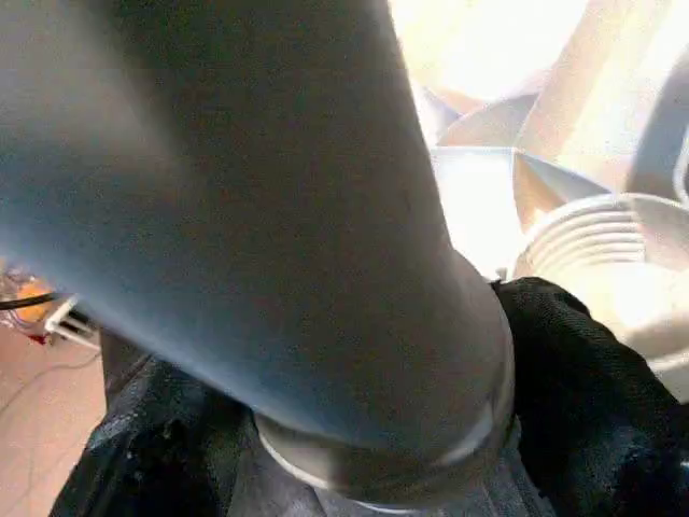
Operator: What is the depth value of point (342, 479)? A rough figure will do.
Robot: 8 centimeters
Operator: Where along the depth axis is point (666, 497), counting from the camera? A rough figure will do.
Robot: 5 centimeters
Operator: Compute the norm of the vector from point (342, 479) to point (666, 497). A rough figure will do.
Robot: 5 centimeters
